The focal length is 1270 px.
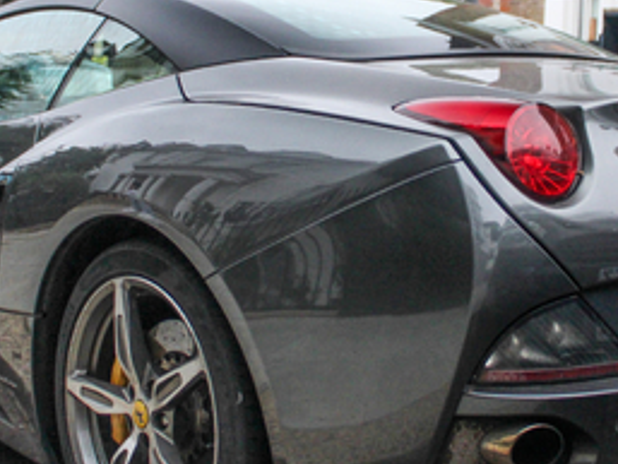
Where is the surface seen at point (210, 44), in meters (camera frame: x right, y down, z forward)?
(-0.23, -0.45, 3.02)

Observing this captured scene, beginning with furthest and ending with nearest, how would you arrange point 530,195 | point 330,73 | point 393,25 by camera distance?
point 393,25
point 330,73
point 530,195

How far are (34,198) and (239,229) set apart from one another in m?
0.76

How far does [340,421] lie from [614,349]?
525 millimetres

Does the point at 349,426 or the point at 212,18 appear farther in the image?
the point at 212,18

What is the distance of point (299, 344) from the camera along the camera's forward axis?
243cm

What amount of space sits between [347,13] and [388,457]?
4.53 feet

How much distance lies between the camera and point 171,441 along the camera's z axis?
280 cm

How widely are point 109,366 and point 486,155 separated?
1123 millimetres

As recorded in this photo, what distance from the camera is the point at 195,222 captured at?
261 cm

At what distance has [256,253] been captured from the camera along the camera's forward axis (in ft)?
8.20

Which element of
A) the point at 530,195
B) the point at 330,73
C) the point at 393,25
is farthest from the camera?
the point at 393,25

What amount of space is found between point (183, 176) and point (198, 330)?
326mm

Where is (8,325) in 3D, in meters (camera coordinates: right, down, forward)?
(-0.75, 0.23, 3.18)

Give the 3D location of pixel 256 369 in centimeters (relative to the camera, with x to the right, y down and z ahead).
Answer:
(-10, 27, 250)

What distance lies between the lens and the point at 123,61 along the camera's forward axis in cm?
318

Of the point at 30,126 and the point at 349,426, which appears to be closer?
the point at 349,426

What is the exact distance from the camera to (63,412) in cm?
305

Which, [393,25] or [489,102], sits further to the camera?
[393,25]

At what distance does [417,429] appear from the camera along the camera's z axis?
231 centimetres

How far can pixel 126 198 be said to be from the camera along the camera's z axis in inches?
110

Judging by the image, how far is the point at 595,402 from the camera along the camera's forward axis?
2255 millimetres

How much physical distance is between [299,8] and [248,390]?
115 cm
